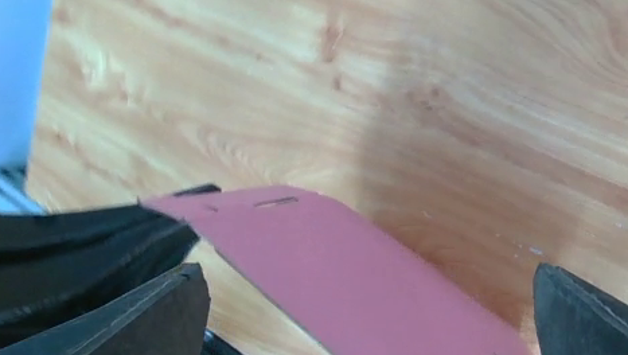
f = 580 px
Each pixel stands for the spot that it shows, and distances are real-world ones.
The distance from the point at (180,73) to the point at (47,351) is 0.45 metres.
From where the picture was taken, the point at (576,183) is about 0.35 metres away.
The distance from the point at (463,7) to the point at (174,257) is 0.24 metres.
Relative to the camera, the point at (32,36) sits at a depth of 0.66 metres.
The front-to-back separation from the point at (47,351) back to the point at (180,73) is 0.43 metres.
